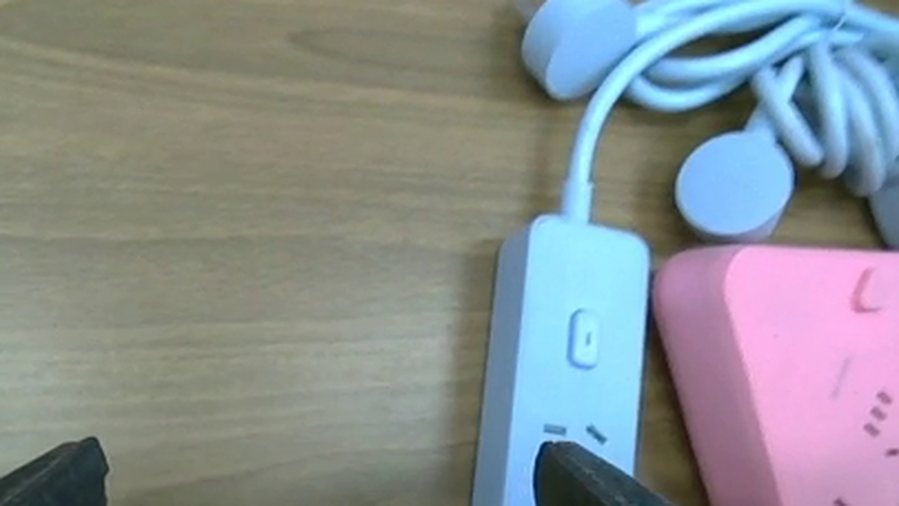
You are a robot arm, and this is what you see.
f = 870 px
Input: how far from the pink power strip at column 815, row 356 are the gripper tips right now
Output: 20.2 cm
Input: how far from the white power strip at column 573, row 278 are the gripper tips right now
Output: 14.9 cm
